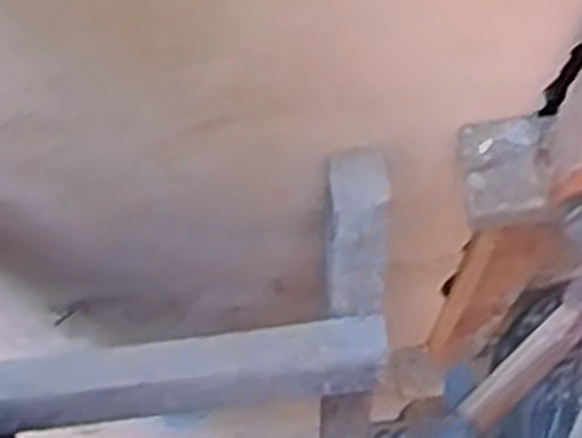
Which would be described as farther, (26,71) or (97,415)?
(97,415)

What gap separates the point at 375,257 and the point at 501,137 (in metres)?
0.118

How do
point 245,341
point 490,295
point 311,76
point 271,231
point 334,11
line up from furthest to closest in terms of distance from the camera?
point 490,295 > point 271,231 > point 245,341 > point 311,76 > point 334,11

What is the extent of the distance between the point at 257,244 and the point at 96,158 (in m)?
0.218

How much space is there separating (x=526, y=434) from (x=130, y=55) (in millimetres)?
848

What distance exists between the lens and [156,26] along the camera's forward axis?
1.637 ft

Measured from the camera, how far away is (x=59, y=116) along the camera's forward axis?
57.9cm

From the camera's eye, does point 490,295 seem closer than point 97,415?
No

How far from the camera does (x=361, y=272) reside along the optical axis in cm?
69.2

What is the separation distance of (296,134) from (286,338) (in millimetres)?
159

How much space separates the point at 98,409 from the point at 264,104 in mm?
274

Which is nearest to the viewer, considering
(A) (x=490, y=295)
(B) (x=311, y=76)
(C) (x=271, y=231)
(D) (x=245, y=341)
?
(B) (x=311, y=76)

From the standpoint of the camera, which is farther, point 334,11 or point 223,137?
point 223,137

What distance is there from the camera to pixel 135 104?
580mm

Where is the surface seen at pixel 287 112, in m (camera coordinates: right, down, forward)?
(-0.002, -0.067, 0.617)

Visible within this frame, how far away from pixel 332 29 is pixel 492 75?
0.124 meters

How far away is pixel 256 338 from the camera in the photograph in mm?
720

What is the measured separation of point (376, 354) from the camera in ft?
2.401

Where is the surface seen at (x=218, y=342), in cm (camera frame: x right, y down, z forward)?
(-5.4, 9.2, 72.6)

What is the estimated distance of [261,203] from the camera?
74.7 cm

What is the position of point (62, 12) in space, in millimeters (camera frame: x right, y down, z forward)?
(-111, -100, 477)

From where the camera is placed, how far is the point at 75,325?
37.51 inches

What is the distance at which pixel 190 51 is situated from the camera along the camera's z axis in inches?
20.92
